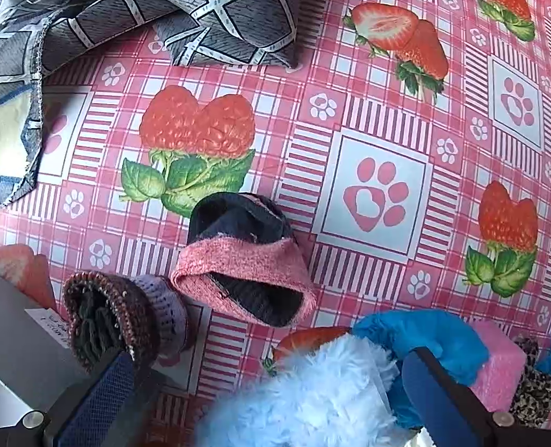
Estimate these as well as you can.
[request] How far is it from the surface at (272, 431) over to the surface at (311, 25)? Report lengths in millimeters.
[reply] Approximately 267 millimeters.
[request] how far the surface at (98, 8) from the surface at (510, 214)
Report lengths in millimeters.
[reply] Approximately 333 millimeters.
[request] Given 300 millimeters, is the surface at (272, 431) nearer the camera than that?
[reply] Yes.
